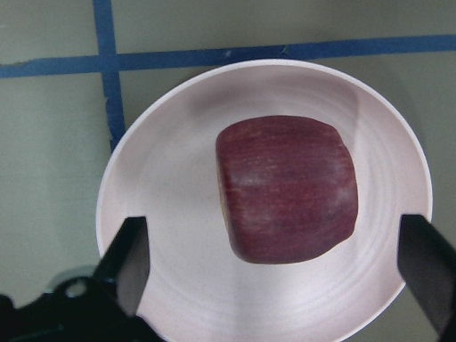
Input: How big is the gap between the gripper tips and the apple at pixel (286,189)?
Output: ~2.9 cm
